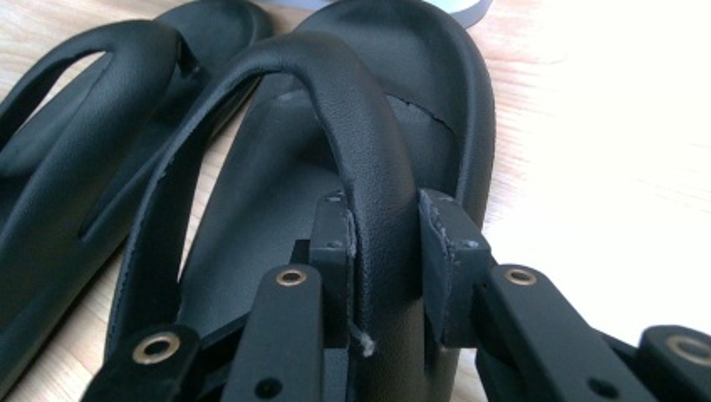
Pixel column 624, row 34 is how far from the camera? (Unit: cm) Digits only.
17.2
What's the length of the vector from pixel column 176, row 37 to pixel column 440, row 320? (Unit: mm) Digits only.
185
